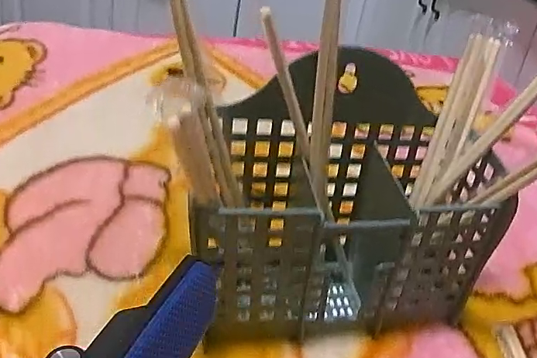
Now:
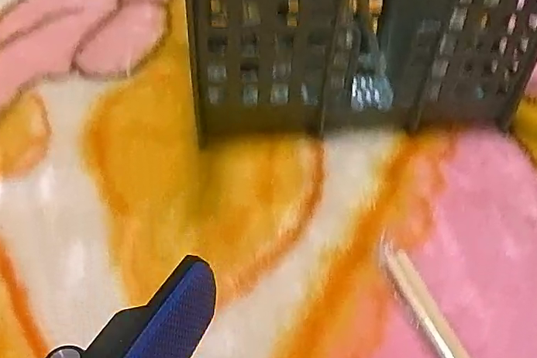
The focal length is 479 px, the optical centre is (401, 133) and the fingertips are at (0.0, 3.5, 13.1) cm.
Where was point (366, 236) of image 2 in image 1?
out of view
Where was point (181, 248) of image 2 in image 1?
out of view
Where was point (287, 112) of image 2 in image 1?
[274, 325]
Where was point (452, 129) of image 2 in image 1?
[409, 330]
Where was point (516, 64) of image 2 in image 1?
[461, 279]
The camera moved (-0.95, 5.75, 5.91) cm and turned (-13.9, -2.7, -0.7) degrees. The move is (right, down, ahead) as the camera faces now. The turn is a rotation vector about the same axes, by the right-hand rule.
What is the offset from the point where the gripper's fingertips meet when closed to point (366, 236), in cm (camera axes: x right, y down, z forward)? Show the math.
Match in image 1: out of view, so can't triangulate
Depth by eye ≈ 20.2 cm
Right of the camera = (x − centre x) × depth / focal length = (366 − 401) × 20.2 / 479 = -1.5 cm
Down from the camera = (y − centre y) × depth / focal length = (236 − 133) × 20.2 / 479 = 4.3 cm
Offset = (right, down, depth) − fingertips = (-1.5, 4.3, 20.2) − (0.0, 3.5, 13.1) = (-1.5, 0.8, 7.1) cm
Between the fingers? no
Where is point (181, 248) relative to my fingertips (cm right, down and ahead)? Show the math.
Match in image 1: out of view, so can't triangulate
Depth by eye ≈ 17.5 cm
Right of the camera ≈ -8.9 cm
Down from the camera ≈ 4.7 cm
Offset = (right, down, depth) − fingertips = (-8.9, 4.7, 17.5) − (0.0, 3.5, 13.1) = (-8.9, 1.2, 4.4) cm
Between the fingers? no
